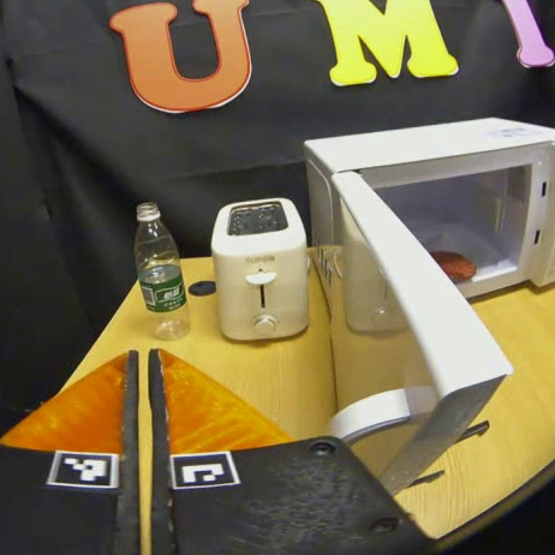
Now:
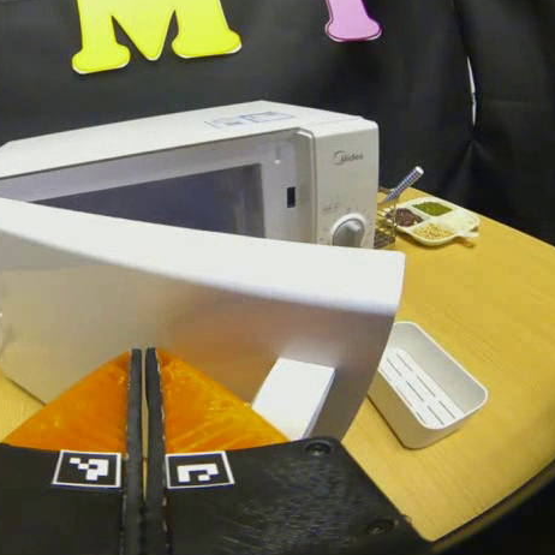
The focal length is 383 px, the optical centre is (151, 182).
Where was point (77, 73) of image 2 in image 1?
[334, 85]
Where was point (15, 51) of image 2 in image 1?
[274, 60]
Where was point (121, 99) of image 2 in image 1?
[368, 109]
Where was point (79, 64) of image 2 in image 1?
[336, 77]
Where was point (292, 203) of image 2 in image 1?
[544, 193]
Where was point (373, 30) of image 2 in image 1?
[550, 57]
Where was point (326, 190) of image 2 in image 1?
out of view
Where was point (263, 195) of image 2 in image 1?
[530, 187]
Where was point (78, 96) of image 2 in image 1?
[332, 105]
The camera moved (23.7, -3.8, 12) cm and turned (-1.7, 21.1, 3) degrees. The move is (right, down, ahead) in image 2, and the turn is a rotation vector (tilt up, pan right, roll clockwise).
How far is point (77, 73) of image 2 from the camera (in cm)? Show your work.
Match in image 1: (334, 85)
Lens distortion: too large to triangulate
Depth ≈ 70.9 cm
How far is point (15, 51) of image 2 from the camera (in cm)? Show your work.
Match in image 1: (274, 60)
Lens distortion: too large to triangulate
Depth ≈ 67.2 cm
